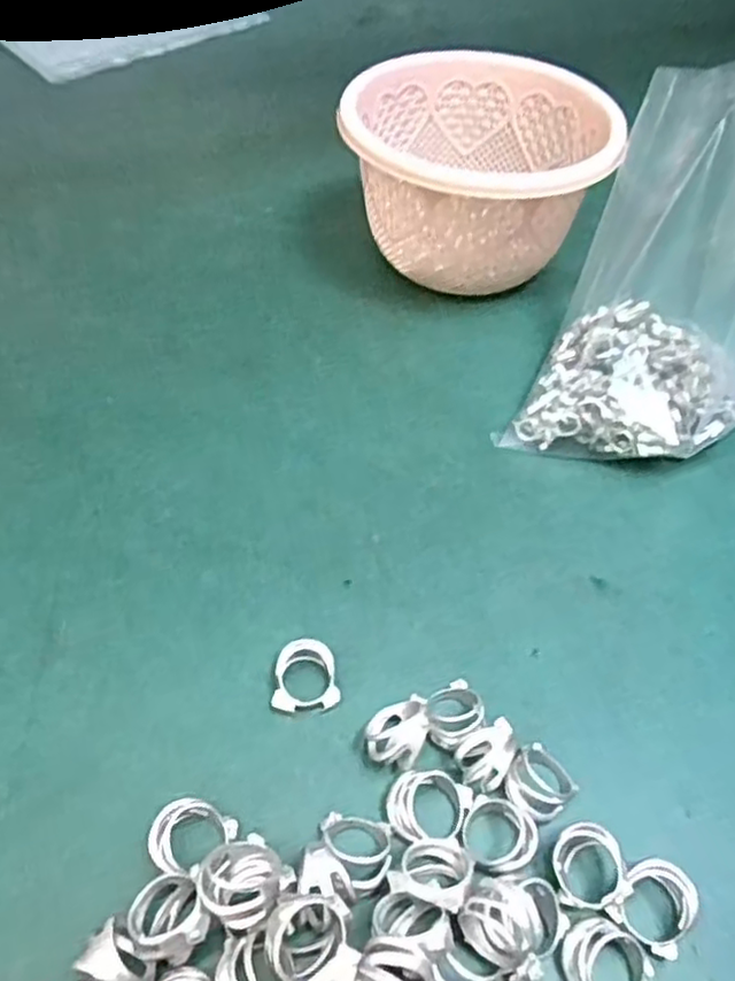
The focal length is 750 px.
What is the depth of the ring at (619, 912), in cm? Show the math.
Opposite edges: (679, 867), (638, 941)
Physical size ≈ 2.6 cm
Size in pixels = sqrt((679 - 638)^2 + (941 - 867)^2) = 85 px
Distance = focal length * physical size / size in pixels = 750 * 2.6 / 85 = 22.9 cm
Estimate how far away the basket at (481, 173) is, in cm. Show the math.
Opposite edges: (337, 131), (628, 131)
Physical size ≈ 16.7 cm
Size in pixels = 628 - 337 = 291 px
Distance = focal length * physical size / size in pixels = 750 * 16.7 / 291 = 43.0 cm
